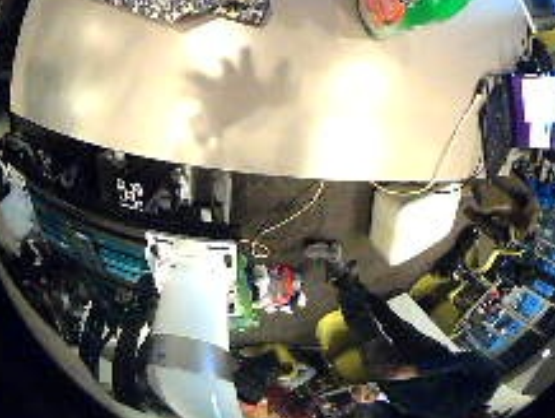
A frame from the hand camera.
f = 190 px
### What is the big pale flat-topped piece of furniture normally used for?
It is normally used for putting things on or working at.

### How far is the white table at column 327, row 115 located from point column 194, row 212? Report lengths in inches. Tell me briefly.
Estimated: 23.1 inches.

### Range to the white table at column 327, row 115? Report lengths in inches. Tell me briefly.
10.4 inches, roughly.

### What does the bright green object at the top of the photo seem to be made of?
Probably plastic

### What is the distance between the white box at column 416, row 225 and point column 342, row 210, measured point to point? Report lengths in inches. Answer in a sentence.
It's about 19.5 inches.

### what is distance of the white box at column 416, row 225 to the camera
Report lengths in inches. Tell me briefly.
Around 41.8 inches.

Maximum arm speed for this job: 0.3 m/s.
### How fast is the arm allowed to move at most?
0.3 m/s

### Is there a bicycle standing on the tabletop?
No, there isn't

